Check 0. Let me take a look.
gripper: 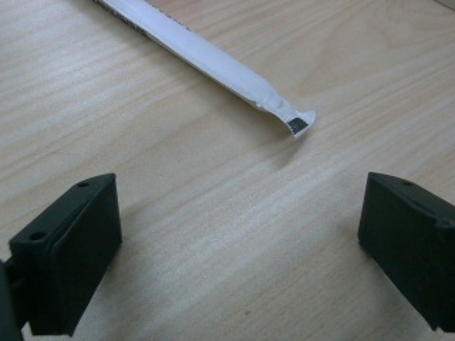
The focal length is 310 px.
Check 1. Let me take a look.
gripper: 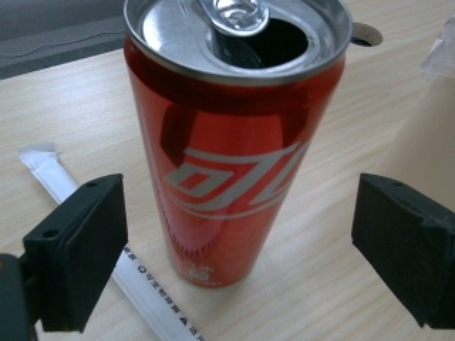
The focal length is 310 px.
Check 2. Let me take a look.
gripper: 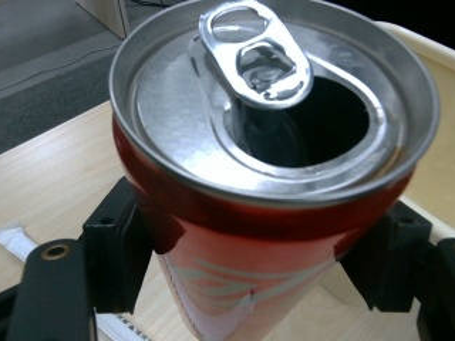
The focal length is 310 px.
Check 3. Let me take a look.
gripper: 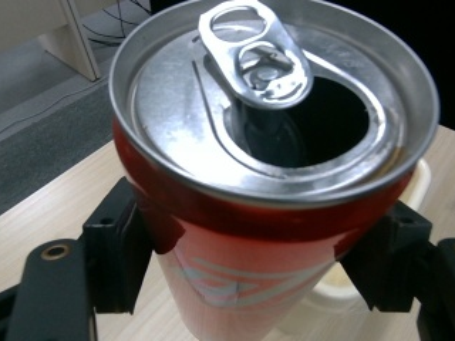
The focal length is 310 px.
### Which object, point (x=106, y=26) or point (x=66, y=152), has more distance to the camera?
Point (x=106, y=26).

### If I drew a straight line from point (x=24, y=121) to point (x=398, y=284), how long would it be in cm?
177.0 cm.

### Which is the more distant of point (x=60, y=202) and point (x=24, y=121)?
Point (x=24, y=121).

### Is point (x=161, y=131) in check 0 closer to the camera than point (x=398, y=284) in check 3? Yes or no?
No.

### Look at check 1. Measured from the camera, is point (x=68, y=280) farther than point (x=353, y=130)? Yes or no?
No.

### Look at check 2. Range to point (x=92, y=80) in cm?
143.5 cm.

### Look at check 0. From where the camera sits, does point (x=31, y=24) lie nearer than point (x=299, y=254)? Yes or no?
No.

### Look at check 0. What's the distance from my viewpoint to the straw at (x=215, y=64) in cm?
13.1 cm.

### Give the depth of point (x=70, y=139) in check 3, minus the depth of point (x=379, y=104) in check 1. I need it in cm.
111.9 cm.

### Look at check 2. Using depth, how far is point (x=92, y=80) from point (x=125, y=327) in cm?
142.4 cm.

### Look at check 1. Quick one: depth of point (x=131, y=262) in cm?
18.1 cm.

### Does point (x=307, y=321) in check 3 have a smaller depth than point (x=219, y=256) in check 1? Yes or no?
No.

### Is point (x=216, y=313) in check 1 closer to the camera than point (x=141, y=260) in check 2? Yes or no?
No.

